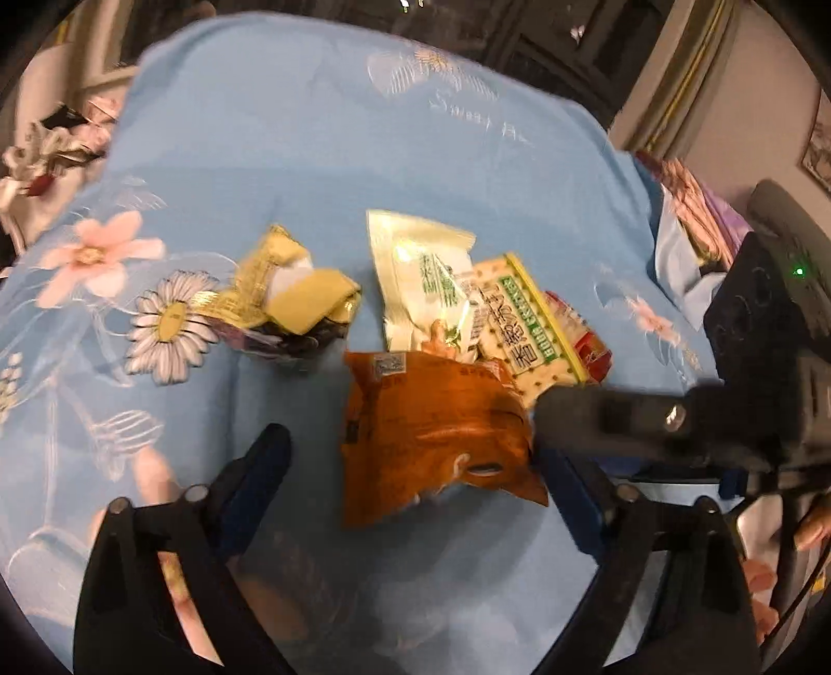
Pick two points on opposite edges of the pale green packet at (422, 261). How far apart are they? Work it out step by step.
Real size ≈ 6.1 cm
Edges: (420, 217), (426, 339)
Size in pixels = √((426 − 420)² + (339 − 217)²) = 122 px
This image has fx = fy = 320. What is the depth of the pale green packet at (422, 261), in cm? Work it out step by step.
Distance from the camera = focal length × real size ÷ size in pixels = 320 × 6.1 ÷ 122 = 16.0 cm
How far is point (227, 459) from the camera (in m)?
0.102
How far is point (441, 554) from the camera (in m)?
0.107
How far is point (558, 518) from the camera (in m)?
0.132
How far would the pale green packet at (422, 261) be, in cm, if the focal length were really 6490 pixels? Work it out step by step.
Distance from the camera = focal length × real size ÷ size in pixels = 6490 × 6.1 ÷ 122 = 324.5 cm
